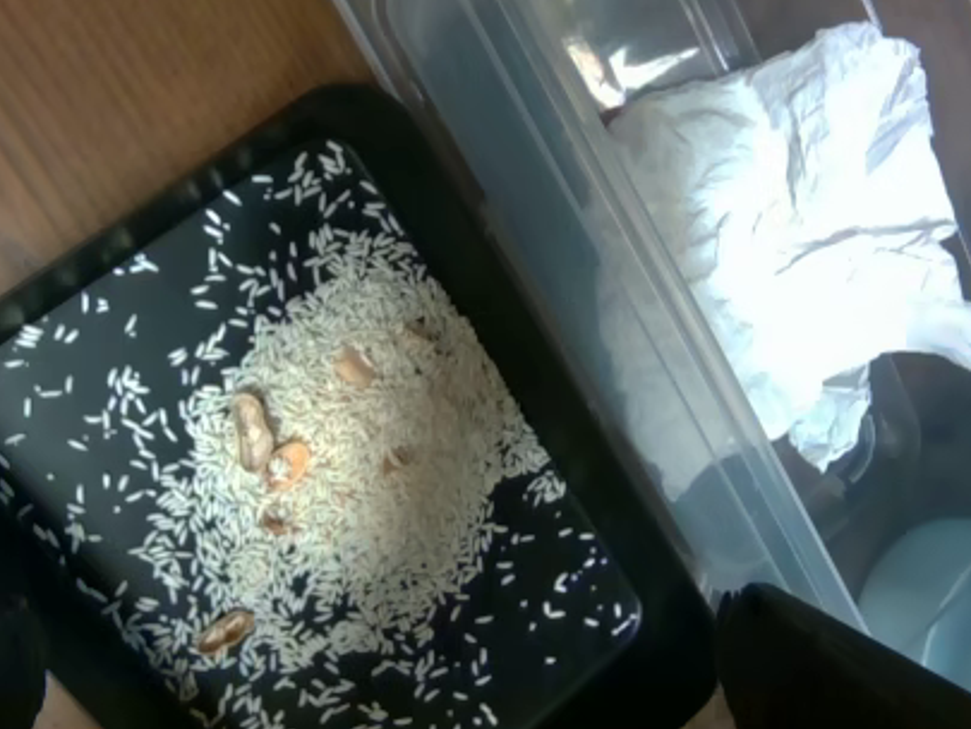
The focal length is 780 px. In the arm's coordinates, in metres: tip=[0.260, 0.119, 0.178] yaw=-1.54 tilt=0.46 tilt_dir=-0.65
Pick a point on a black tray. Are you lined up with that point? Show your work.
Black tray: at (626, 701)
Going straight down, the gripper lands at: (212, 399)
Gap right in the image ~ 0.168 m
Gap up in the image ~ -0.133 m
Image right, in the arm's axes = (cos(yaw), sin(yaw)) = (cos(-1.54), sin(-1.54)) = (0.031, -1.000)
Image up, in the arm's axes = (-sin(yaw), cos(yaw)) = (1.000, 0.031)
Move = gap right * image right + gap up * image up = 0.168 * (0.031, -1.000) + (-0.133) * (1.000, 0.031) = (-0.128, -0.172) m
Target = tip + move = (0.260, 0.119) + (-0.128, -0.172) = (0.132, -0.053) m
Distance to move = sqrt((-0.128)**2 + (-0.172)**2) = 0.214 m
Lined up (within 0.02 m)? 0.214 >= 0.02, so no
